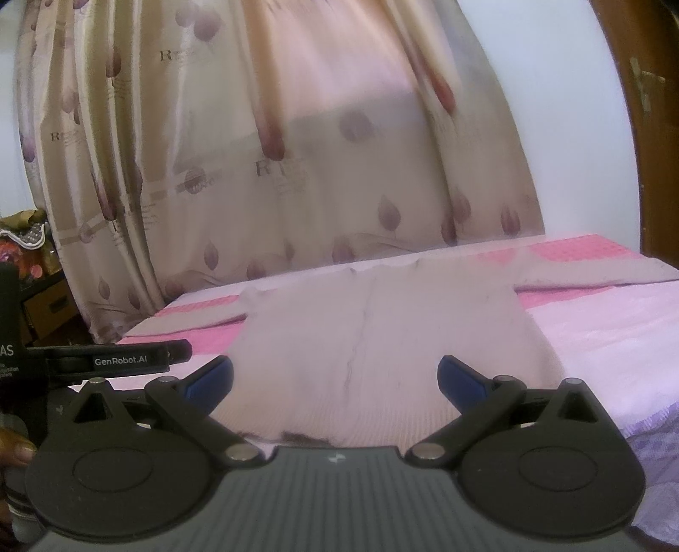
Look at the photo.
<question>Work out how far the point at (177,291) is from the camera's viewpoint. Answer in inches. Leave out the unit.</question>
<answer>35.7</answer>
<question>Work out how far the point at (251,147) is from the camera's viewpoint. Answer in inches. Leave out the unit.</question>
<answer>29.2</answer>
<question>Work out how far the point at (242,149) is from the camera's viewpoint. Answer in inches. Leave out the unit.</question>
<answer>29.4</answer>
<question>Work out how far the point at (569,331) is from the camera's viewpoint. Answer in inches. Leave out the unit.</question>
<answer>12.2</answer>
